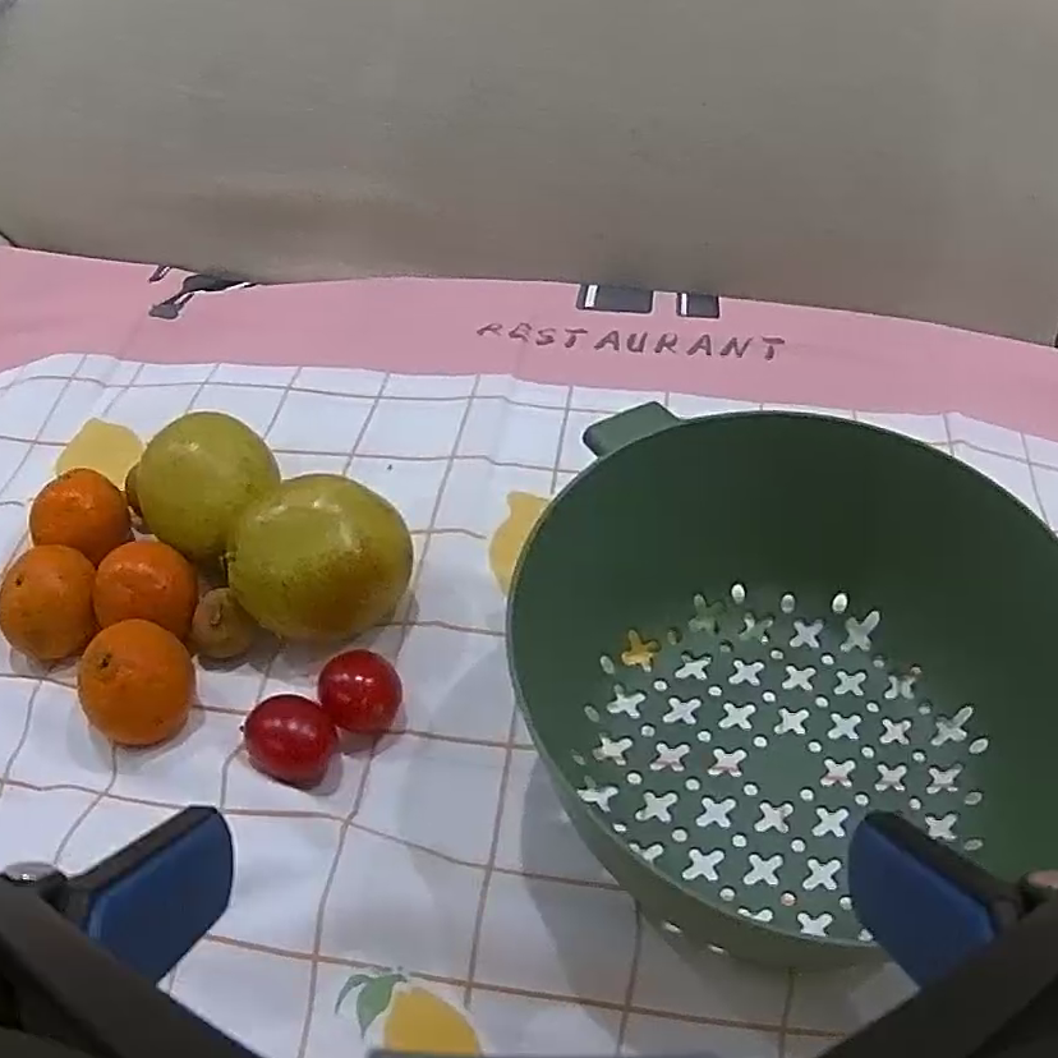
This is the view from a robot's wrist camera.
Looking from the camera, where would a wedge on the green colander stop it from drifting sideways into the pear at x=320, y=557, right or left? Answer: left
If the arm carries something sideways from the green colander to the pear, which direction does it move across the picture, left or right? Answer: left
